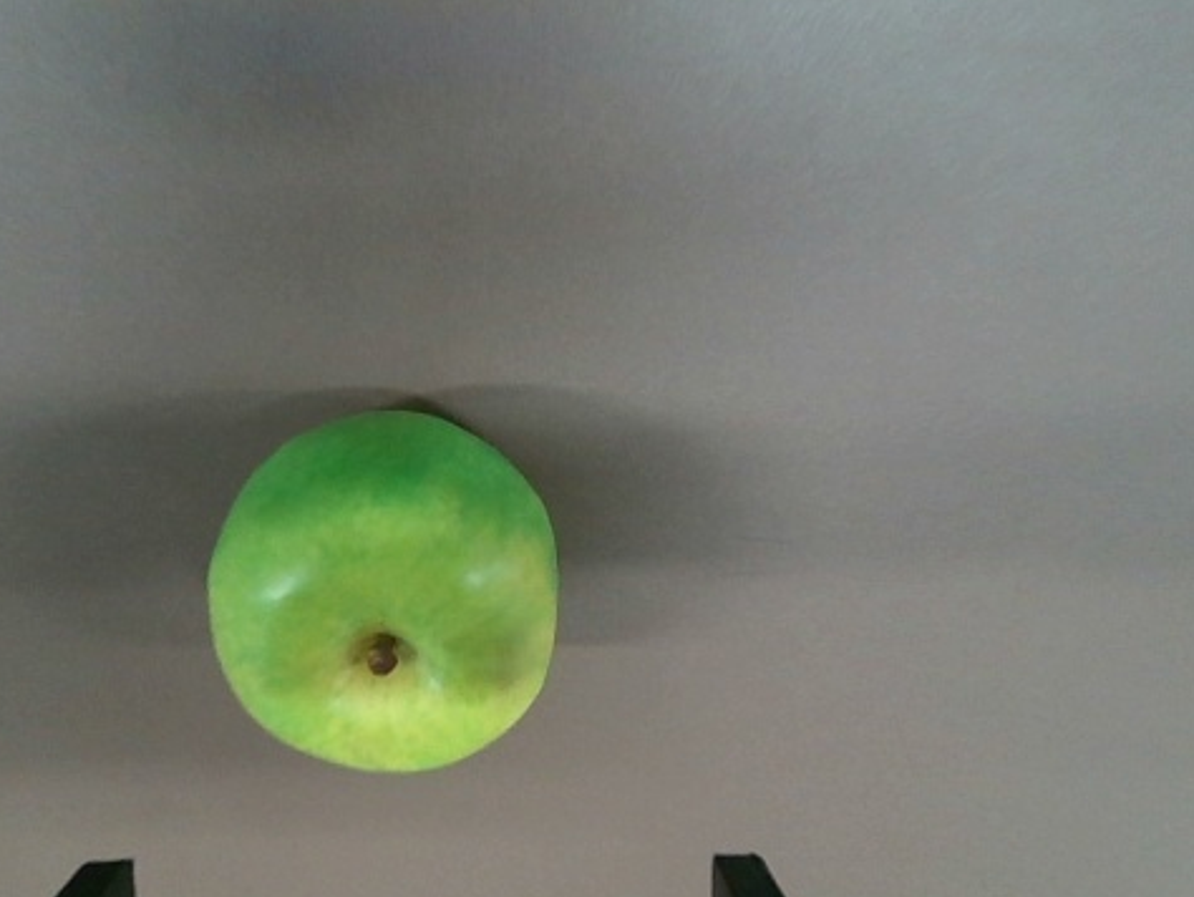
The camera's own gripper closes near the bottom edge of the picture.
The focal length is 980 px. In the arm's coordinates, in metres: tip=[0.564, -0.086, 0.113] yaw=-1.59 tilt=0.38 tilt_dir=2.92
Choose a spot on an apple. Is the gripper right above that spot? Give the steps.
Apple: pixel (386, 553)
Spot straight below the gripper: (457, 671)
Gap right in the image ≈ -0.016 m
Gap up in the image ≈ 0.027 m
Image right, in the arm's axes = (cos(yaw), sin(yaw)) = (cos(-1.59), sin(-1.59)) = (-0.019, -1.000)
Image up, in the arm's axes = (-sin(yaw), cos(yaw)) = (1.000, -0.019)
Move = gap right × image right + gap up × image up = -0.016 × (-0.019, -1.000) + 0.027 × (1.000, -0.019) = (0.027, 0.015) m
New position = tip + move = (0.564, -0.086) + (0.027, 0.015) = (0.591, -0.071) m
Length of the move = √(0.027² + 0.015²) = 0.031 m
Lined up (within 0.02 m)? 0.031 ≥ 0.02, so no
